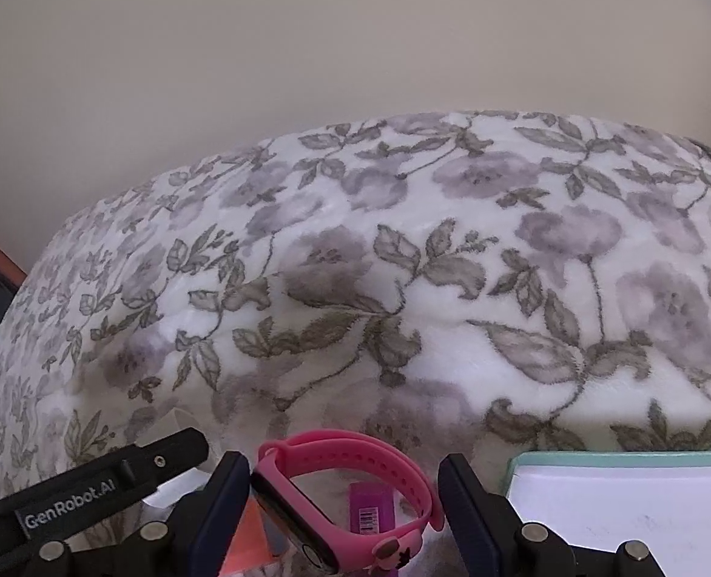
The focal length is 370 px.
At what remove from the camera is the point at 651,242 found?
0.176 m

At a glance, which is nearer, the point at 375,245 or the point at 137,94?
the point at 375,245

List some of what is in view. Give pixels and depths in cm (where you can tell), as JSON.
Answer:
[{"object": "pink smartwatch", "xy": [346, 503], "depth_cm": 14.7}, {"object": "purple tube", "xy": [376, 576]}]

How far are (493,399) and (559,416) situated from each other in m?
0.032

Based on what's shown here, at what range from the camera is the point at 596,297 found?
0.168 metres

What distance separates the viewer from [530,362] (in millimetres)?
159

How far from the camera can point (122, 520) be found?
17.0 centimetres

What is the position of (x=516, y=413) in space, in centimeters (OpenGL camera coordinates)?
(7.3, -5.3, -14.9)

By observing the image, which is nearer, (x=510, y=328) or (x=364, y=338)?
(x=510, y=328)

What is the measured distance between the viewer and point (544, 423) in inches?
5.57

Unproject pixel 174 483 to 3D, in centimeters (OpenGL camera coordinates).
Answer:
(-9.0, -9.2, -14.9)

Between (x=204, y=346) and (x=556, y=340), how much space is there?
8.26 inches

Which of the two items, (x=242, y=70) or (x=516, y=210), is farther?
(x=242, y=70)

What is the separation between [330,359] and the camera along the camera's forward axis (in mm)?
196

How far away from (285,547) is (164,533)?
10.6 cm

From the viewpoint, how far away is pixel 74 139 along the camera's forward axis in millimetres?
497

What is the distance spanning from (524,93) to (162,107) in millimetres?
438

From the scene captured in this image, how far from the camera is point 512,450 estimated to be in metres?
0.140
